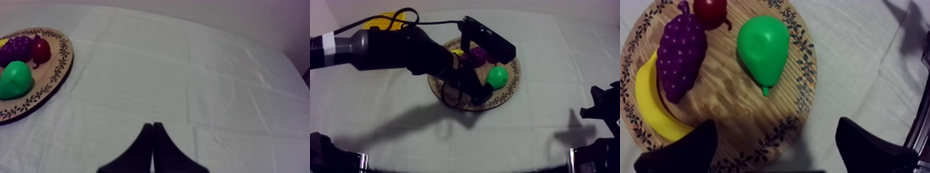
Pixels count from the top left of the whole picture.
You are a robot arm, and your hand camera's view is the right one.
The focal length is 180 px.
As for the wooden board at column 735, row 115 and the pear at column 763, row 48, the farther away is the wooden board.
As the crow flies, the wooden board at column 735, row 115 to the pear at column 763, row 48 is four inches.
